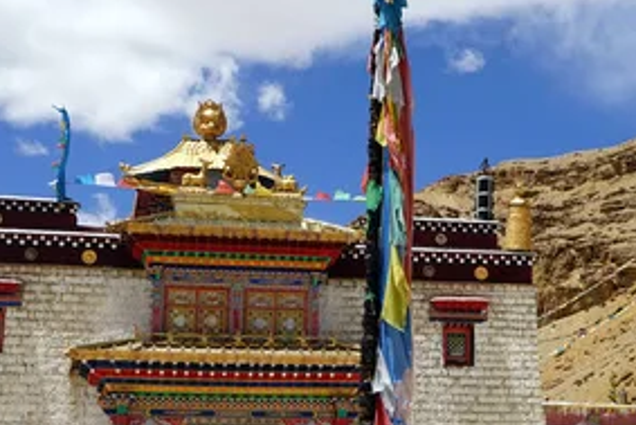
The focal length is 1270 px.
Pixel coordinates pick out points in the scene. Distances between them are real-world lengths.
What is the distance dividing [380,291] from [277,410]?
11.7 m

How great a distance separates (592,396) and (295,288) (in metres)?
46.8

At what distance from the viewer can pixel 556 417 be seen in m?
29.5

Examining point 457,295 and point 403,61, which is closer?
point 403,61

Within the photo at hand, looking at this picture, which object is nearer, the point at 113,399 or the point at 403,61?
the point at 403,61

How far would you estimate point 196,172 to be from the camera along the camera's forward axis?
3352cm

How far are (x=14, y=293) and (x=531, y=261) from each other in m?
12.2

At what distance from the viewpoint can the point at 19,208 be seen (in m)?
29.9

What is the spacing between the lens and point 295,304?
29.9 m

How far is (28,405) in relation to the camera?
28403 mm

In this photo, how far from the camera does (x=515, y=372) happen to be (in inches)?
1179

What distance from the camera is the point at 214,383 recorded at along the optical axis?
2788 cm

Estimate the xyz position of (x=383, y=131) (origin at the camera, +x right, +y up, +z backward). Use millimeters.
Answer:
(923, 1144, -17886)

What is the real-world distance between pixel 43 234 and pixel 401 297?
13801 millimetres

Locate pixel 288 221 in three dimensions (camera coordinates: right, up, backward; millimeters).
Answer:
(-678, -213, -29783)

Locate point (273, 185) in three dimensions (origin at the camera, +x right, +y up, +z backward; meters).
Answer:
(-1.16, 0.70, -32.94)

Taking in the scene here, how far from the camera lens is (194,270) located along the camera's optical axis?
2954cm

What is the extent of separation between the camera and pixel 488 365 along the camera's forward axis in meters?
29.9

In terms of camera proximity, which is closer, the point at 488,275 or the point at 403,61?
the point at 403,61

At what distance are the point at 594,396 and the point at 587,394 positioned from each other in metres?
1.09

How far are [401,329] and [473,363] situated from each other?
1274cm
